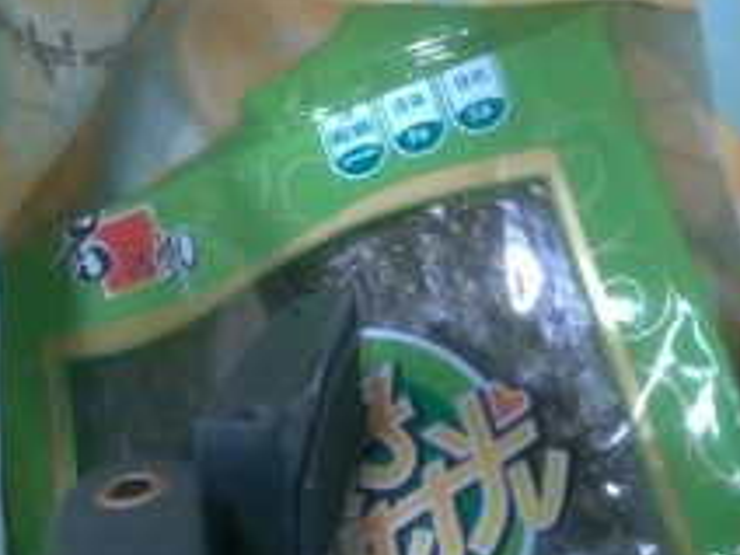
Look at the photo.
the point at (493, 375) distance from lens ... 9.9 cm
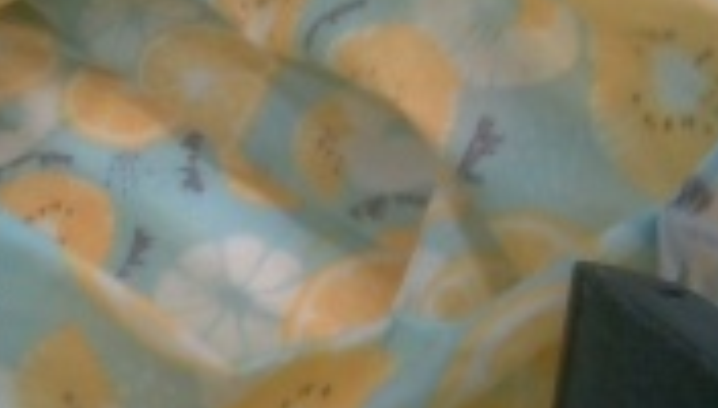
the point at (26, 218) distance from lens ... 25.2 cm
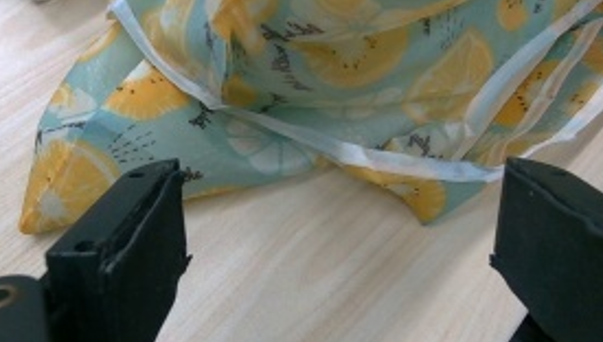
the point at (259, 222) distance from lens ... 18.3 cm
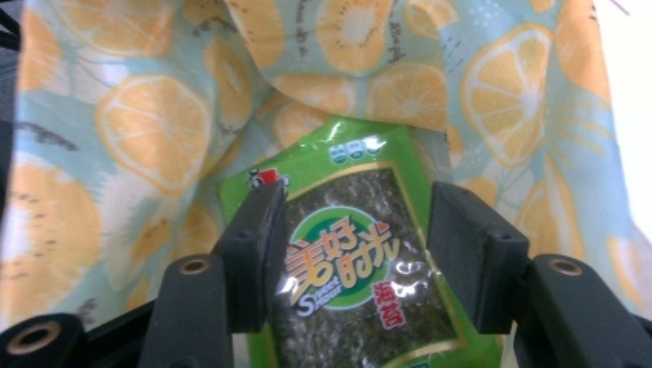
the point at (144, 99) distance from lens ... 14.1 cm
